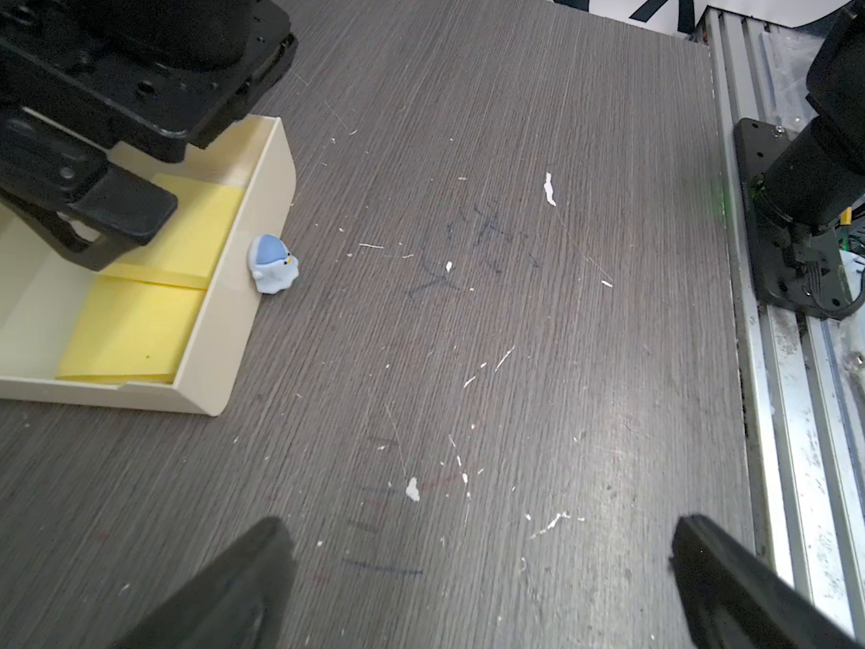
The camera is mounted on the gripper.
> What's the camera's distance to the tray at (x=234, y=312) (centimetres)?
22
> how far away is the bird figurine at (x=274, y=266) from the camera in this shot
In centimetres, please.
24
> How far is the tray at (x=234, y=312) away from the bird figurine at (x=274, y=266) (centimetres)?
3
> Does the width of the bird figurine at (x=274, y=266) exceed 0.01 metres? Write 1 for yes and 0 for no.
1
